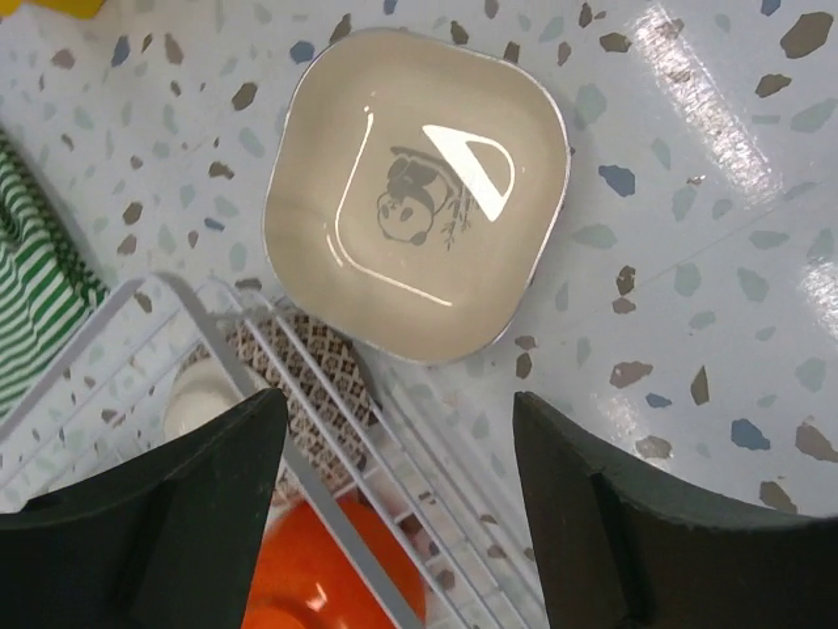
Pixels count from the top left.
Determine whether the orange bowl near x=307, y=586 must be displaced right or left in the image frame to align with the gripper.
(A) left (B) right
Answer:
(B)
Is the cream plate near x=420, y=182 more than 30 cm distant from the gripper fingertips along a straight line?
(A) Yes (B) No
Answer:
(B)
